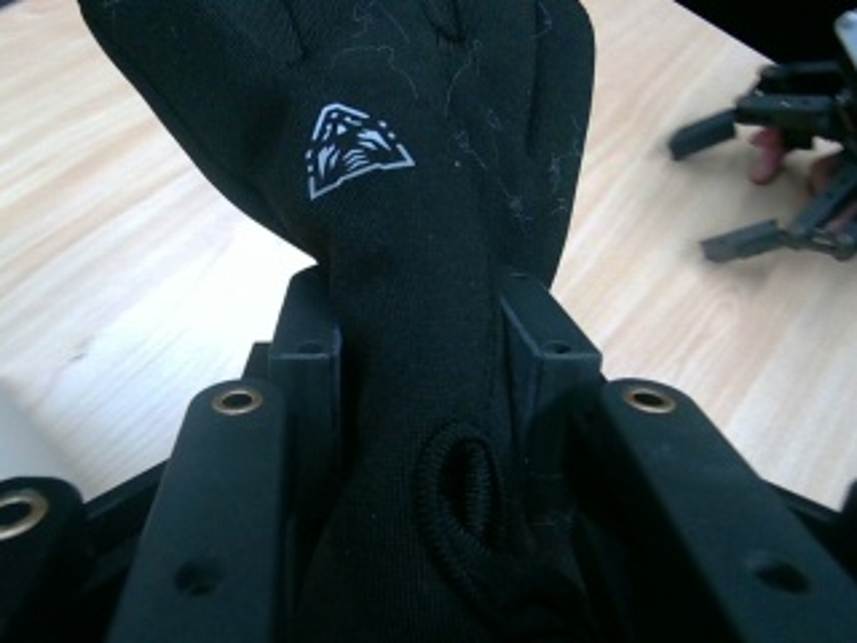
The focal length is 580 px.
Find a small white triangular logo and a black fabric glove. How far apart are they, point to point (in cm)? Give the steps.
Small white triangular logo: at (354, 148), depth ≈ 9.7 cm
Black fabric glove: at (378, 119), depth ≈ 9.9 cm
Offset in the image plane ≈ 0.7 cm
Depth offset = 9.9 − 9.7 = 0.2 cm
Straight-line distance = √(offset in the image plane² + depth offset²) = √(0.7² + 0.2²) = 0.7 cm
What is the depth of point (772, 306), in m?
0.356
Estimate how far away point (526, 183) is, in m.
0.121
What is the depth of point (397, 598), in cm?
7.2
